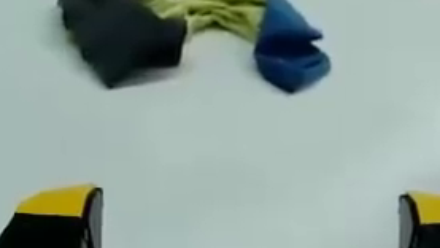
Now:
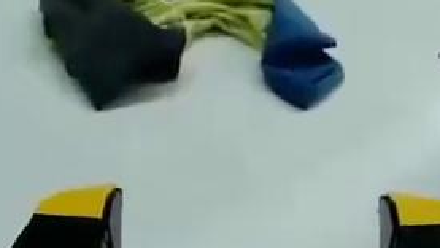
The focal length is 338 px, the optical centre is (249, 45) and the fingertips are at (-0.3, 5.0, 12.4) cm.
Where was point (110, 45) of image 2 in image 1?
[120, 35]
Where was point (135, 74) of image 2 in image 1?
[141, 60]
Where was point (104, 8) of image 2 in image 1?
[115, 4]
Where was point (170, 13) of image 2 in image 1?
[174, 9]
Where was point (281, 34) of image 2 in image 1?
[272, 27]
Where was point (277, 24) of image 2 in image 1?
[269, 18]
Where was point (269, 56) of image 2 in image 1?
[261, 46]
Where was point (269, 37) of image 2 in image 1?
[262, 30]
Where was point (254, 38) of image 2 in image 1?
[250, 32]
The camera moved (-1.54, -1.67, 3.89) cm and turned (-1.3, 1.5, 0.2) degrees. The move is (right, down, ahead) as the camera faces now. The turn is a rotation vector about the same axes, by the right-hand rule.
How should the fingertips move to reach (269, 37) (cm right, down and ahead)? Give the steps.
In image 1: (262, 30)
Lens distortion: small
With the camera's turn undone = (262, 30) rotated by (1.3, -1.5, -0.2) degrees = (253, 22)
Disparity in x = 253 - 269 = -16 px
Pixels from centre = 253 - 249 = 4 px
Depth = (focal length * move right - pixels from centre * move ahead) / disparity = (338 * (-1.54) - 4 * 3.89) / (-16) = (-520.52 - 15.56) / (-16) = -536.08 / (-16) = 33.5 cm
Right of the camera = (x - centre x) * depth / focal length = (269 - 249) * 33.5 / 338 = 2.0 cm
Down from the camera = (y - centre y) * depth / focal length = (37 - 45) * 33.5 / 338 = -0.8 cm
From the fingertips = (right, down, depth) - fingertips = (2.0, -0.8, 33.5) - (-0.3, 5.0, 12.4) = (2.3, -5.8, 21.1) cm
If I closed now, would that point be between the fingertips? no
